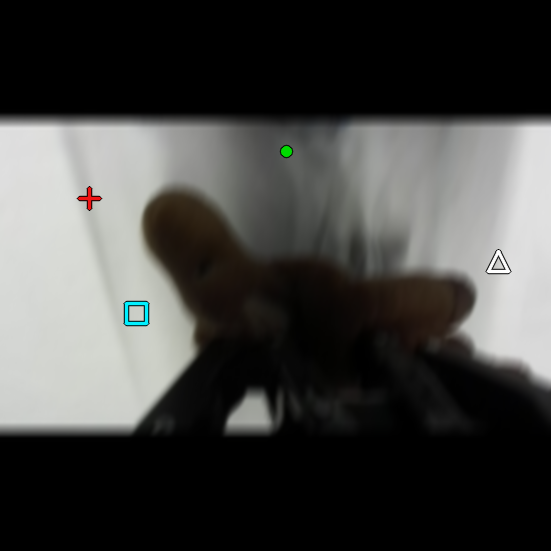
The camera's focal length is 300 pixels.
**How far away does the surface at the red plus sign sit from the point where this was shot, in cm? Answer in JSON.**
{"estimate_cm": 19.6}

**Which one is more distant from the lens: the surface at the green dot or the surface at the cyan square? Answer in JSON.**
{"estimate": "surface at the cyan square"}

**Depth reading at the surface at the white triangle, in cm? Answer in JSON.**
{"estimate_cm": 22.4}

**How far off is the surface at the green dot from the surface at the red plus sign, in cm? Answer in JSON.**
{"estimate_cm": 13.3}

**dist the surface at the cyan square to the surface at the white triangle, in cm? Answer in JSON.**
{"estimate_cm": 27.6}

